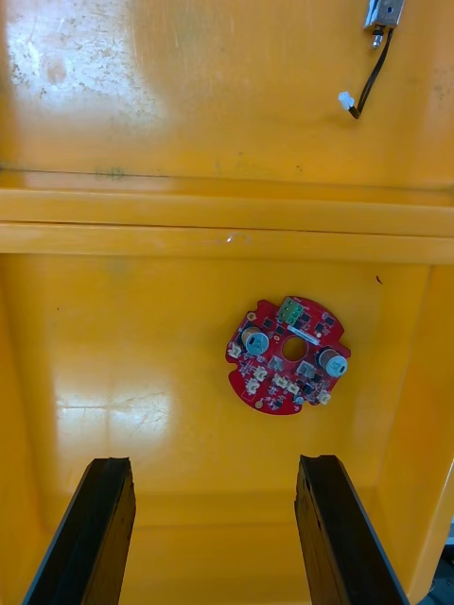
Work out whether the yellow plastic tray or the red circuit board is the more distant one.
the red circuit board
